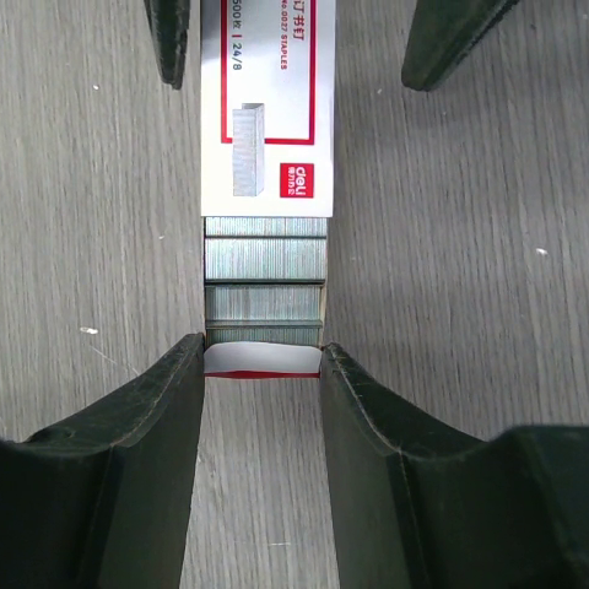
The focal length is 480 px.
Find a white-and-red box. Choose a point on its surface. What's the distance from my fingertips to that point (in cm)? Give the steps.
Where the fingertips would meet: pixel (261, 352), depth ≈ 14.9 cm
White-and-red box: pixel (266, 52), depth ≈ 13.3 cm
Forward = object depth − fingertip depth = 13.3 − 14.9 = -1.6 cm
Right of the fingertips ≈ 0.2 cm
Down from the fingertips ≈ -8.6 cm
Total distance = √(forward² + right² + down²) = √((-1.6)² + 0.2² + (-8.6)²) = 8.7 cm
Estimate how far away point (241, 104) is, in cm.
13.5
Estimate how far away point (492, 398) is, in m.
0.190
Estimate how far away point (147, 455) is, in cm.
7.6
